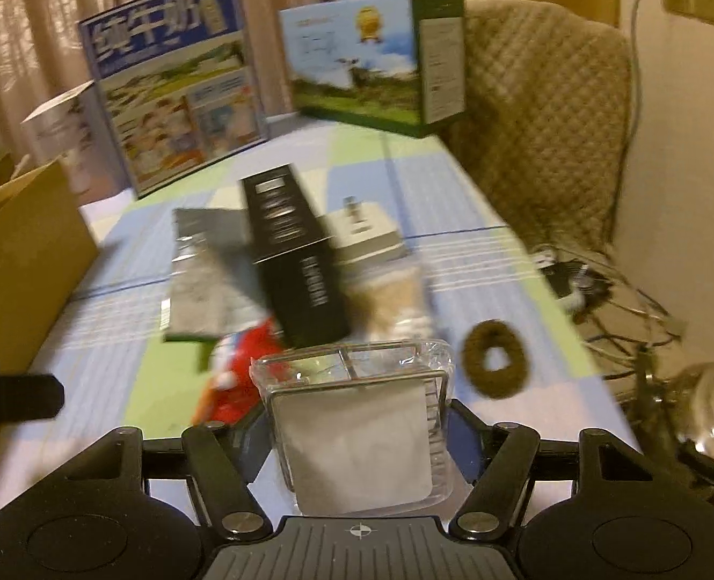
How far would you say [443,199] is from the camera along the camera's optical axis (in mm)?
394

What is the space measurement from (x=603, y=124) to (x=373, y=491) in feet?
2.730

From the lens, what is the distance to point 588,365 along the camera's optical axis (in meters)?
0.223

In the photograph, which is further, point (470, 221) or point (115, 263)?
point (115, 263)

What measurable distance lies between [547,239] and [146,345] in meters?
0.781

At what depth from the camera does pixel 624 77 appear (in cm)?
59.7

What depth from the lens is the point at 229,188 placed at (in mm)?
480

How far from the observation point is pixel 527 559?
0.145ft

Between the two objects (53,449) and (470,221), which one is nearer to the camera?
(53,449)

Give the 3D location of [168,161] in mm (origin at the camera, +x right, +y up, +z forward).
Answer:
(-267, 186, 507)

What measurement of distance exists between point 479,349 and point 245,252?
19.5 centimetres

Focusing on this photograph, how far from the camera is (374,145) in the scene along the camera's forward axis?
0.520m

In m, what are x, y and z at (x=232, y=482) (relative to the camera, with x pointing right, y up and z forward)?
(-0.024, -0.036, 0.067)

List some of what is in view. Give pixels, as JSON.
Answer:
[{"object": "clear case", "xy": [361, 423]}]

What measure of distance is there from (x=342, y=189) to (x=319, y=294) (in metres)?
0.226

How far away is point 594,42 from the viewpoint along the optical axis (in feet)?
1.844

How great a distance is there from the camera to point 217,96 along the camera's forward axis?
50.2 centimetres

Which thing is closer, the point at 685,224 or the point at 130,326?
the point at 130,326
